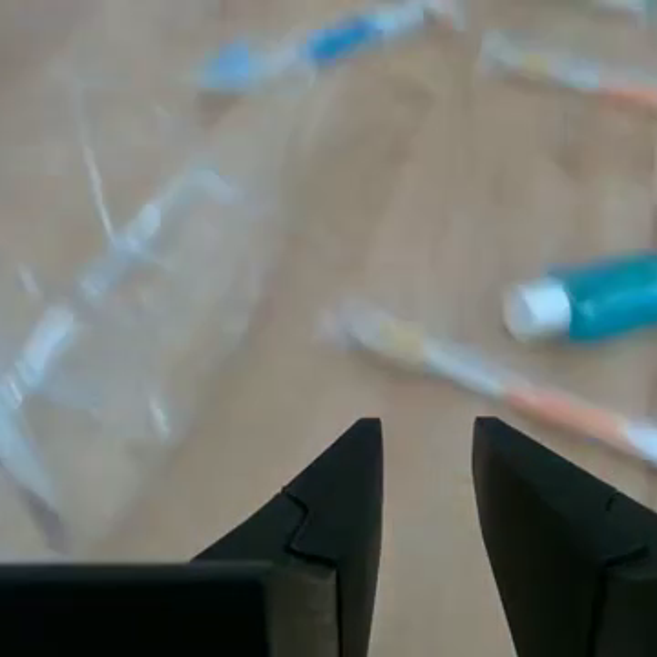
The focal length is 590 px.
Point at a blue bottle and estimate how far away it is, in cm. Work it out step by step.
Location: (597, 300)
Edge pixels: (588, 263), (602, 339)
Size in the image = sqrt((602 - 588)^2 + (339 - 263)^2) = 77 px
Actual size ≈ 3.8 cm
Distance = focal length * actual size / size in the image = 590 * 3.8 / 77 = 29.1 cm
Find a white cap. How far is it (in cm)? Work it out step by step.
Location: (537, 303)
Edge pixels: (503, 315), (570, 303)
Size in the image = sqrt((570 - 503)^2 + (315 - 303)^2) = 68 px
Actual size ≈ 3.0 cm
Distance = focal length * actual size / size in the image = 590 * 3.0 / 68 = 26.0 cm
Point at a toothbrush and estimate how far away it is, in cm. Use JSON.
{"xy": [387, 336], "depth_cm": 25.2}
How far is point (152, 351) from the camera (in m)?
0.23
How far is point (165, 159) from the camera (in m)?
0.28
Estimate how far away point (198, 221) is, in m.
0.26
